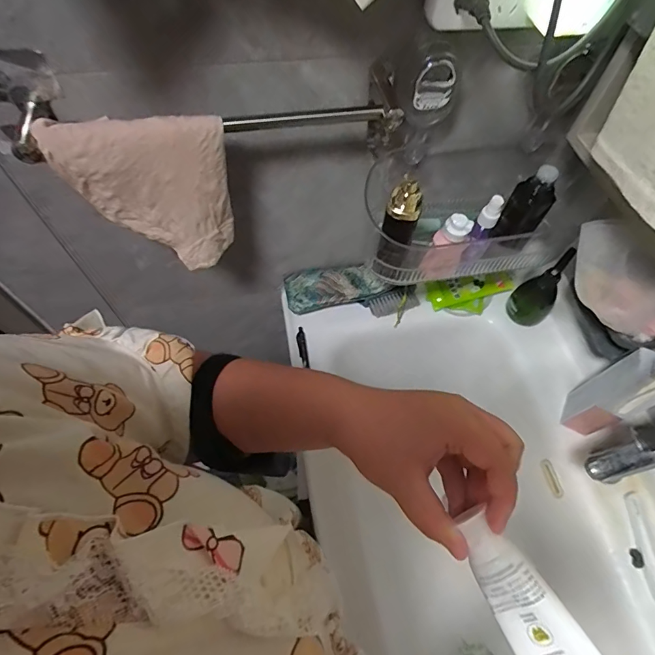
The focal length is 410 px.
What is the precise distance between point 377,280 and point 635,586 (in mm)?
556

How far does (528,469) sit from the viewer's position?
66.4cm

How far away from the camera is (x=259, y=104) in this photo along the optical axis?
1.599 feet

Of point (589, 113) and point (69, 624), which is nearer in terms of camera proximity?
point (69, 624)

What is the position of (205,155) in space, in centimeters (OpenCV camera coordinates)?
(-12.8, -18.0, 43.1)

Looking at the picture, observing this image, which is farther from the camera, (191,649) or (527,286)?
(527,286)

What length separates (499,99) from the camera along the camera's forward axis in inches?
20.35

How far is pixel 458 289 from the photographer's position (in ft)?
2.404

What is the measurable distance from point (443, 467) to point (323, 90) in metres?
0.433

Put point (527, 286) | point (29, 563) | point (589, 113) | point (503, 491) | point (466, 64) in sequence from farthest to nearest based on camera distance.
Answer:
point (527, 286), point (589, 113), point (466, 64), point (503, 491), point (29, 563)

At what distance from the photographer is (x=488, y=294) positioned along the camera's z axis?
739 millimetres

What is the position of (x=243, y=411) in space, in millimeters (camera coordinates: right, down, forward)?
(-62, 62, 305)

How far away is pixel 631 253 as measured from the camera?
1.620 feet

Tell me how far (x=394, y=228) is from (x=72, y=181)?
0.356m

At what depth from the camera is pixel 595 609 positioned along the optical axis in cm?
55.7

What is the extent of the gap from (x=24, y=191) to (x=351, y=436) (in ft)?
1.623

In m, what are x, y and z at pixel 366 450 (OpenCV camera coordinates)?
(0.024, 0.077, 0.259)

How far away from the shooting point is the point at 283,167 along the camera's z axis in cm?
52.6

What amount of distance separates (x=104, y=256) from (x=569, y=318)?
0.747 meters

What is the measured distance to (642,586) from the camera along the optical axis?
1.775ft

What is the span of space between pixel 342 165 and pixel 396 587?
0.557 metres

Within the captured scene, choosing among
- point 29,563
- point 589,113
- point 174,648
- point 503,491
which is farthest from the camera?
point 589,113

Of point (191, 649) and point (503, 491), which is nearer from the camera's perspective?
point (191, 649)
